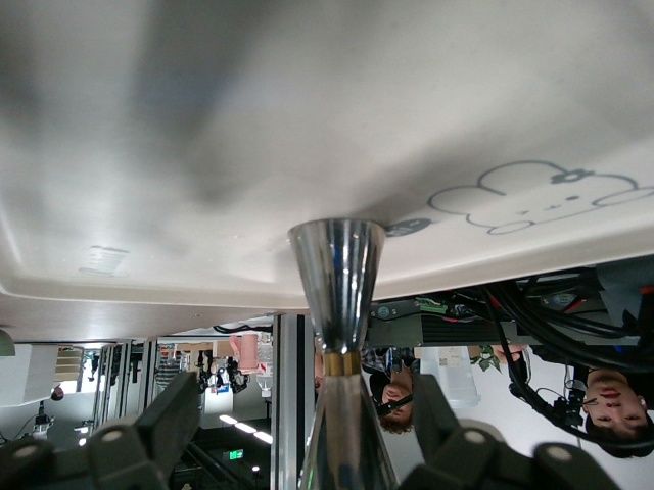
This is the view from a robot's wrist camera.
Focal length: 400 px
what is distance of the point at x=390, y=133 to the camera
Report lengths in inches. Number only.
3.5
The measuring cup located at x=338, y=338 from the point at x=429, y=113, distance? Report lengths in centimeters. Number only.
9.3
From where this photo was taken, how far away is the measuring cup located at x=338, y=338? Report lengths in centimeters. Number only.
14.9
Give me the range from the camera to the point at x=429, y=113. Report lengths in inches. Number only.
3.2
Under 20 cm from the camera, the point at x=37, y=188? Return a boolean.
True
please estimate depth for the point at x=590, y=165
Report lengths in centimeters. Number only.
10.6
